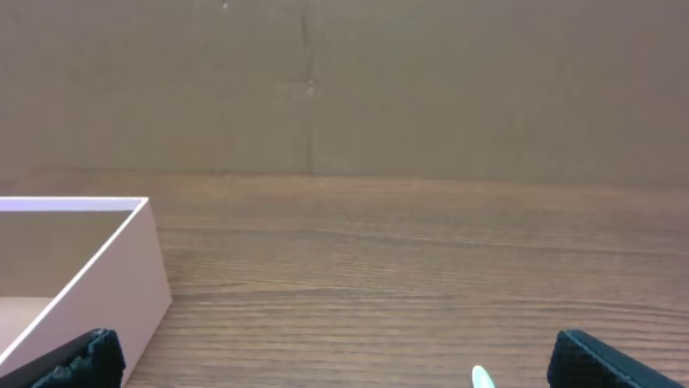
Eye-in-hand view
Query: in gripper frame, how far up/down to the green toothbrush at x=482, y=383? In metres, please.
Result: Go 0.175 metres down.
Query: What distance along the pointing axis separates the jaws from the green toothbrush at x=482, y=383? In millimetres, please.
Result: Around 153 millimetres to go.
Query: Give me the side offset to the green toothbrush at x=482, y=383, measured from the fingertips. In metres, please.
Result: From here, 0.104 metres right.
